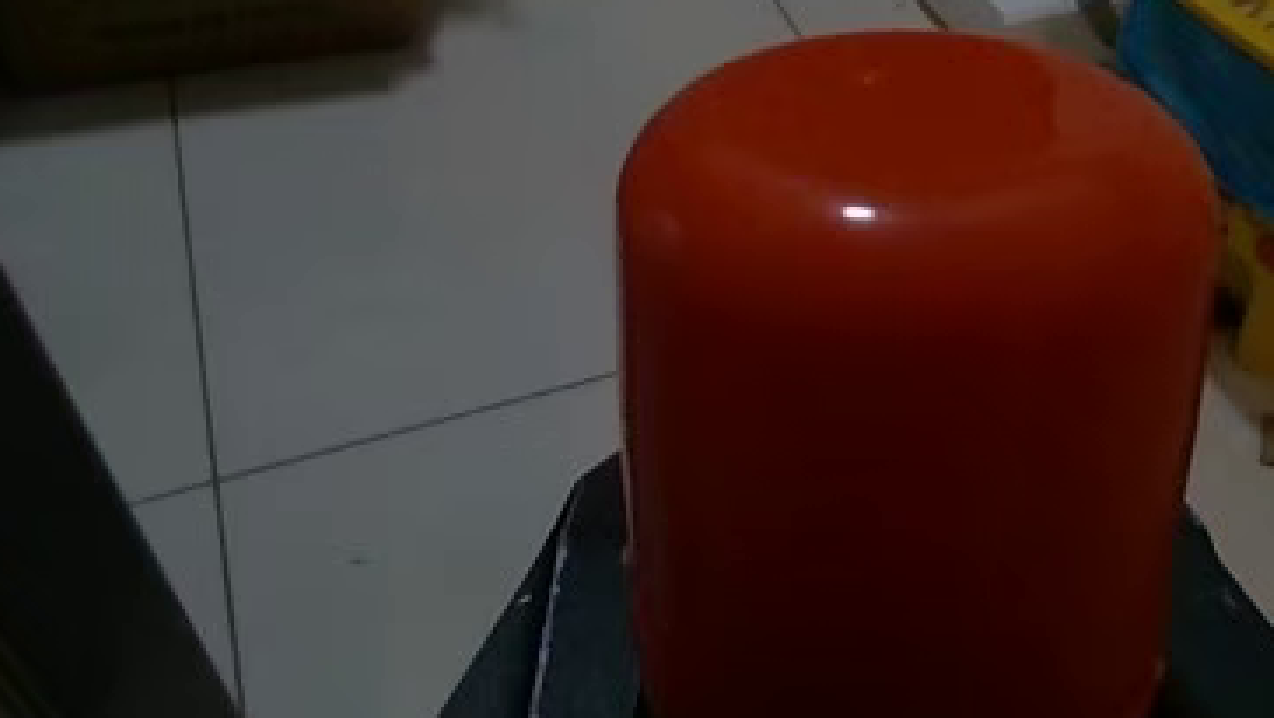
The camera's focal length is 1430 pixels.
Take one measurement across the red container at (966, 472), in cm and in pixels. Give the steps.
Actual size ≈ 2.5 cm
Edge pixels: (631, 472), (1184, 472)
Size in the image = 1184 - 631 = 553 px
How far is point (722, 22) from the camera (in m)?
1.302
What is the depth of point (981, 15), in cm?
120.6
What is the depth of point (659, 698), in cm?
6.8
